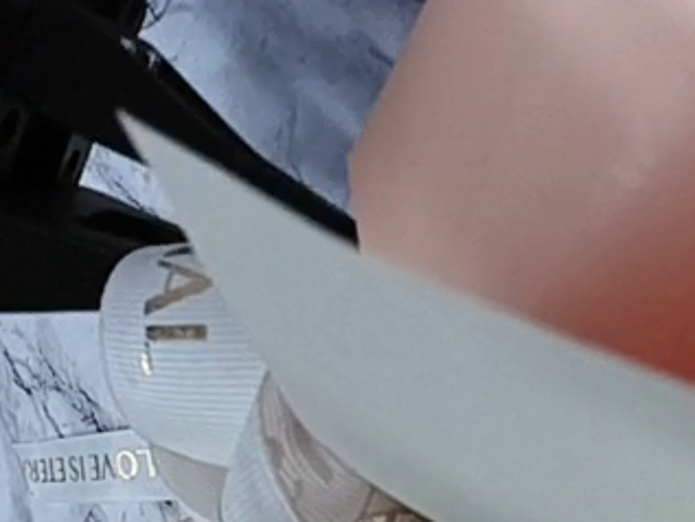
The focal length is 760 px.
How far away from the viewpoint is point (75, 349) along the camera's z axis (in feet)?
0.915

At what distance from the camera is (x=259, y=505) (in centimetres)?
7.6

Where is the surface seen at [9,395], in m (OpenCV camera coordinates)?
(-0.148, 0.059, 0.306)

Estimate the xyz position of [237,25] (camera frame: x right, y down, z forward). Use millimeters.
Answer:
(-39, -80, 250)

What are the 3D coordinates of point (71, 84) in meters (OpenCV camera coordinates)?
(-0.051, -0.031, 0.129)

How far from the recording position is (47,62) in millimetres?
127

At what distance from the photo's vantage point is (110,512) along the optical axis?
10.15 inches

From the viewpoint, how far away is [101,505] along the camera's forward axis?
261 millimetres

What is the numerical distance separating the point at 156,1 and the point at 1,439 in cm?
19.8

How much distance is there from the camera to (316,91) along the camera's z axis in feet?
0.737

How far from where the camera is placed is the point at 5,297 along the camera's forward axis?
0.137 metres

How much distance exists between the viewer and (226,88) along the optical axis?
0.248m

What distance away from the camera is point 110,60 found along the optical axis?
0.425ft
